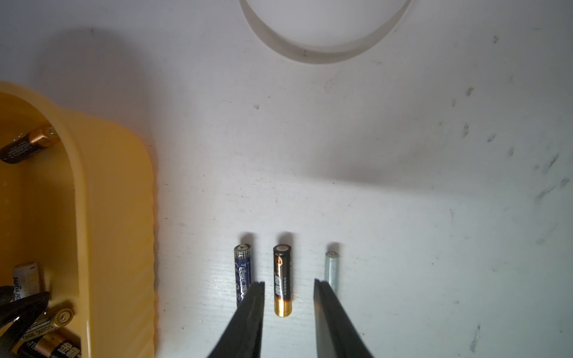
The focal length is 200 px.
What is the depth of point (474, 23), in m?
0.136
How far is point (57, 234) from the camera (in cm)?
18.0
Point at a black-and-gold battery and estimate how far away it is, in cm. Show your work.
Position in the image: (283, 290)
Edges: (282, 244), (283, 316)
Span in the image = √((283 − 282)² + (316 − 244)²) = 72 px
Real span ≈ 5.2 cm
Distance = focal length × real span / span in the image = 200 × 5.2 / 72 = 14.4 cm
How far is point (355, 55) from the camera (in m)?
0.145
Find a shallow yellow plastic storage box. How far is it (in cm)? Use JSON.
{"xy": [76, 195], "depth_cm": 10.2}
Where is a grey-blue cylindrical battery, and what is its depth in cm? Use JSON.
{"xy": [243, 249], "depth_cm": 15.7}
